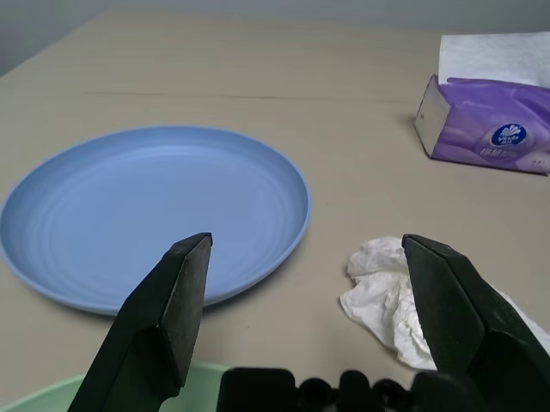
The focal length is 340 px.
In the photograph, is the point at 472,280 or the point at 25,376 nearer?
the point at 472,280

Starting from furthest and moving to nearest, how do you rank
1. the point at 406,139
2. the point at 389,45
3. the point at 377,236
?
the point at 389,45, the point at 406,139, the point at 377,236

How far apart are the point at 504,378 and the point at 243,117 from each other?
35.9cm

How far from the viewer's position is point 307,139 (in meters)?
0.356

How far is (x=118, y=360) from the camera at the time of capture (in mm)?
65

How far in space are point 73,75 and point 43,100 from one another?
9.2 cm

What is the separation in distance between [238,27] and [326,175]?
64.0cm

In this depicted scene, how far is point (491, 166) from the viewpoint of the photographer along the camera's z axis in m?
0.334

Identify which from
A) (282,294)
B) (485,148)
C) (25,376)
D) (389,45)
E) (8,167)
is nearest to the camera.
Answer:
(25,376)

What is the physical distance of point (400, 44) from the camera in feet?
2.555

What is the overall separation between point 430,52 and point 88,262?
785mm

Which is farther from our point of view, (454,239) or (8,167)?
(8,167)

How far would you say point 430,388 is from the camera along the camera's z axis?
0.188 feet

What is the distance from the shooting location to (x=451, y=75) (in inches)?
13.14

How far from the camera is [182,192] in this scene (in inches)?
10.28

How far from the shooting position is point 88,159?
10.58 inches

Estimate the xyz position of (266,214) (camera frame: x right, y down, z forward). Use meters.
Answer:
(-0.006, 0.005, 0.241)

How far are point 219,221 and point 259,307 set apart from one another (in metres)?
0.074

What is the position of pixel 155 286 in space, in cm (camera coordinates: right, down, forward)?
(-3.0, 2.0, 8.4)

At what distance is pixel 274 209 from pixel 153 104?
251 millimetres

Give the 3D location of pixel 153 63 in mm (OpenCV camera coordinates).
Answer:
(-192, -226, 528)

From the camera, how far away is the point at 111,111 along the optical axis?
380mm

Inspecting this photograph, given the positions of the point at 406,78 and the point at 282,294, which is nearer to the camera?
the point at 282,294
